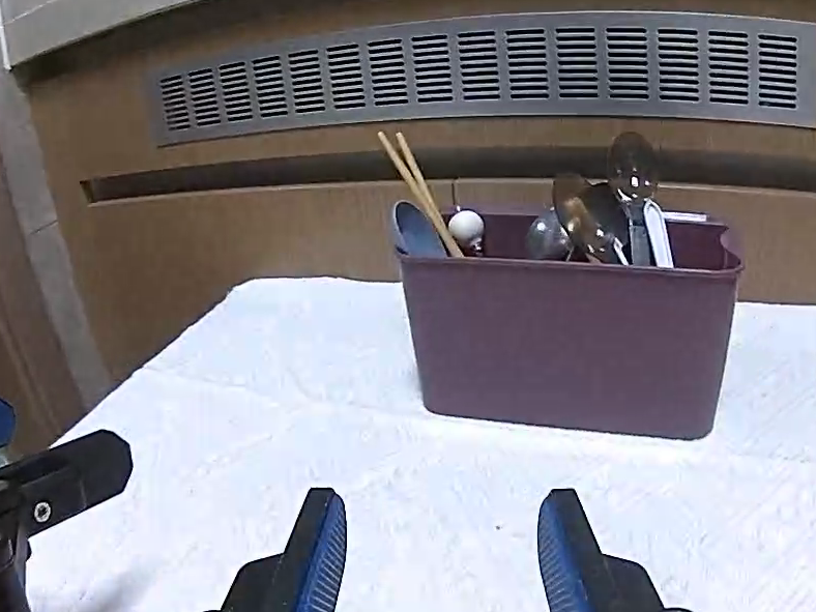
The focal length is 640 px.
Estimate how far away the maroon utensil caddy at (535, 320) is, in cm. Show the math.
Actual size ≈ 17.6 cm
Opposite edges: (408, 314), (729, 331)
Size in pixels = sqrt((729 - 408)^2 + (331 - 314)^2) = 321 px
Distance = focal length * actual size / size in pixels = 640 * 17.6 / 321 = 35.1 cm
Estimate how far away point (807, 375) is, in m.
0.377
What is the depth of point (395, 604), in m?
0.267
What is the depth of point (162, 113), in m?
0.558
